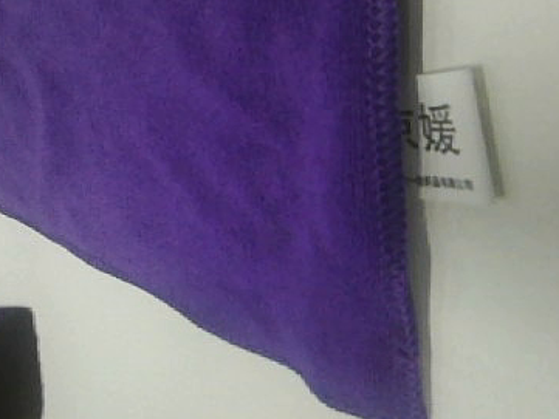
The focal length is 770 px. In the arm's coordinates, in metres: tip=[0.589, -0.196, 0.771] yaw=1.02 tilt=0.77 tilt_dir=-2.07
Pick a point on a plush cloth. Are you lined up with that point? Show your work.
Plush cloth: at (146, 17)
Where the gripper would land if it went straight down: (473, 262)
Offset right in the image ≈ -0.104 m
Offset up in the image ≈ 0.030 m
Image right, in the arm's axes = (cos(yaw), sin(yaw)) = (cos(1.02), sin(1.02)) = (0.523, 0.852)
Image up, in the arm's axes = (-sin(yaw), cos(yaw)) = (-0.852, 0.523)
Move = offset right · image right + offset up · image up = -0.104 · (0.523, 0.852) + 0.030 · (-0.852, 0.523) = (-0.080, -0.073) m
Target = tip + move = (0.589, -0.196) + (-0.080, -0.073) = (0.509, -0.269) m
Length of the move = √((-0.080)² + (-0.073)²) = 0.108 m
Lined up (within 0.02 m)? 0.108 ≥ 0.02, so no
